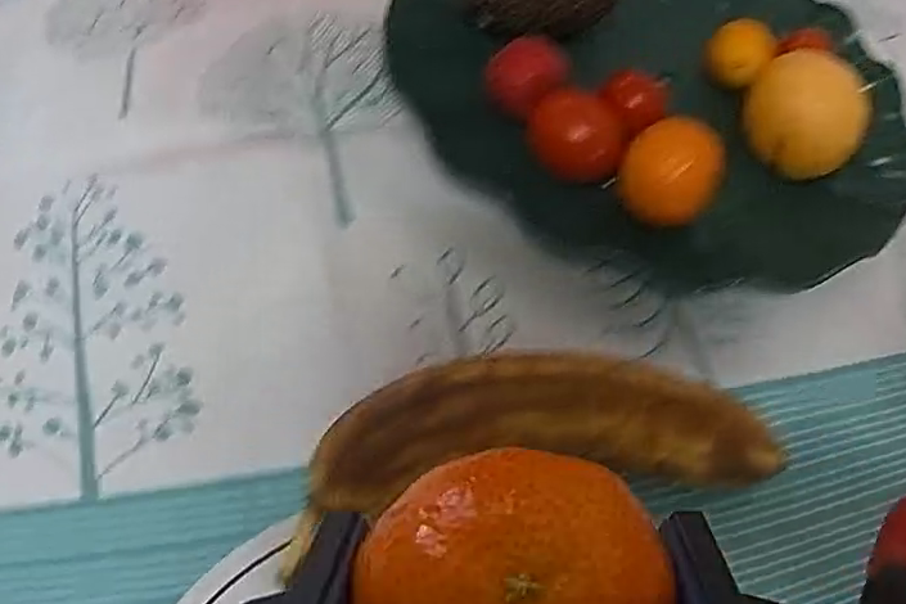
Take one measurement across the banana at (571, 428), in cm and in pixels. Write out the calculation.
True span ≈ 12.9 cm
Edge pixels: (307, 483), (731, 395)
Span in pixels = sqrt((731 - 307)^2 + (483 - 395)^2) = 433 px
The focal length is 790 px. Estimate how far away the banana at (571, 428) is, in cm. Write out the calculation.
Depth = focal length * true span / span in pixels = 790 * 12.9 / 433 = 23.5 cm
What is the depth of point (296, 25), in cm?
33.6
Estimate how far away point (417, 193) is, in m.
0.294
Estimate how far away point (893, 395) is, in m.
0.281
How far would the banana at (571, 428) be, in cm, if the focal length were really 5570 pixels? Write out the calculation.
Depth = focal length * true span / span in pixels = 5570 * 12.9 / 433 = 165.9 cm
